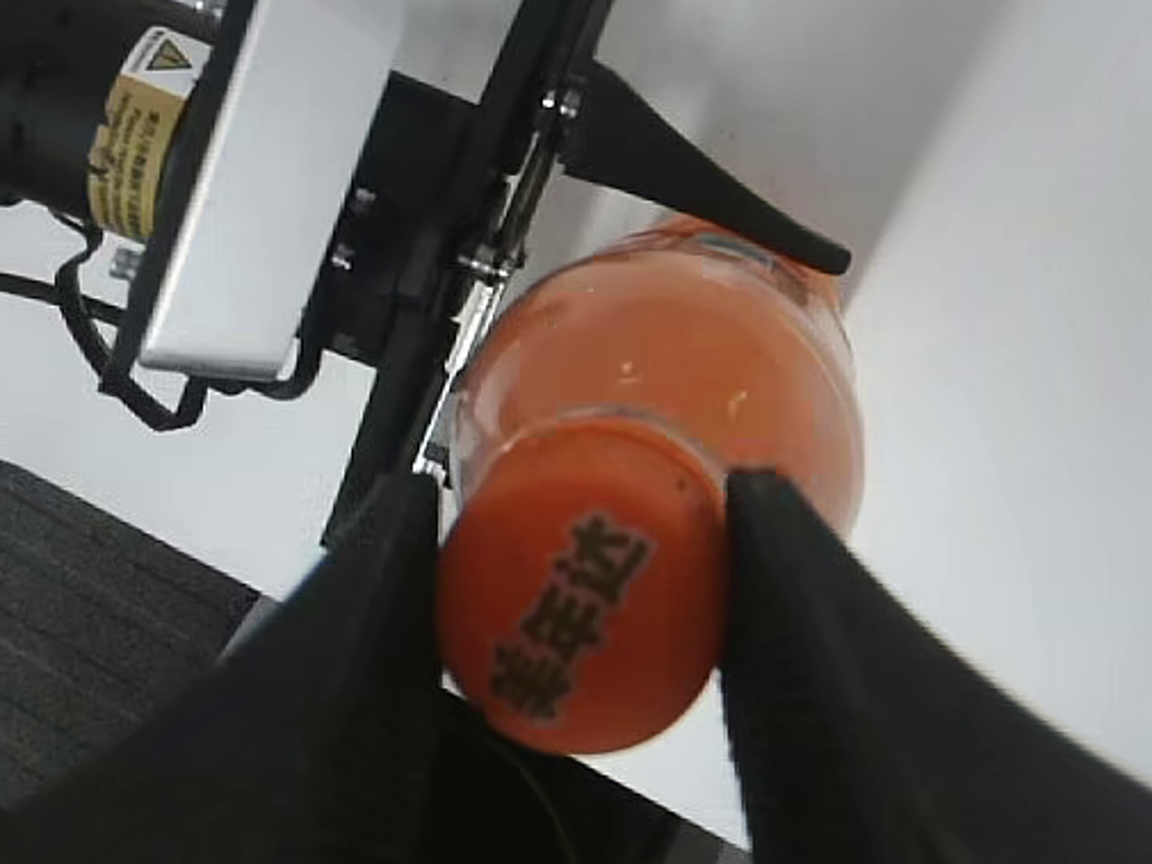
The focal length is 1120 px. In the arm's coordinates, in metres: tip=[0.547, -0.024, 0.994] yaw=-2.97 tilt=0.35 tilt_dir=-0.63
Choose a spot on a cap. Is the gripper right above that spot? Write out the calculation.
Cap: pixel (573, 614)
Spot straight below the gripper: (587, 560)
Offset right in the picture ≈ 0.003 m
Offset up in the picture ≈ 0.001 m
Picture right, in the arm's axes = (cos(yaw), sin(yaw)) = (cos(-2.97), sin(-2.97)) = (-0.985, -0.171)
Picture up, in the arm's axes = (-sin(yaw), cos(yaw)) = (0.171, -0.985)
Move = offset right × picture right + offset up × picture up = 0.003 × (-0.985, -0.171) + 0.001 × (0.171, -0.985) = (-0.003, -0.001) m
Target = tip + move = (0.547, -0.024) + (-0.003, -0.001) = (0.544, -0.025) m
Distance to move = √((-0.003)² + (-0.001)²) = 0.003 m
Lined up (within 0.02 m)? 0.003 < 0.02, so yes
